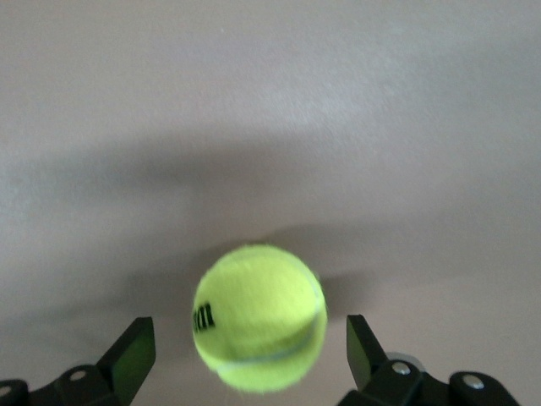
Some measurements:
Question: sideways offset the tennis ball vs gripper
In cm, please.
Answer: Compared with the fingertips, the tennis ball sits off to the side by 0.5 cm right.

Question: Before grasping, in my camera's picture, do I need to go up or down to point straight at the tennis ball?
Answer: In the camera picture, the jaws need to travel toward the tennis ball by going up.

